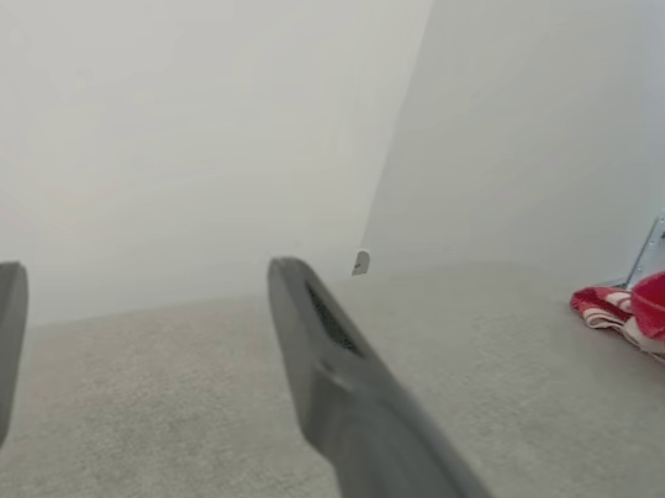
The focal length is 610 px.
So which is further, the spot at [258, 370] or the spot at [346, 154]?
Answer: spot at [346, 154]
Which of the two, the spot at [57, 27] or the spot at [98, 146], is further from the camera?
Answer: spot at [98, 146]
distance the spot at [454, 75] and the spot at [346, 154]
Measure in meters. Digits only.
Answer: 0.231
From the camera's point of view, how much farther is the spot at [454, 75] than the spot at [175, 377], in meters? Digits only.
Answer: 0.520
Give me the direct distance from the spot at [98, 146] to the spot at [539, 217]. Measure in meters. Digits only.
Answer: 0.855
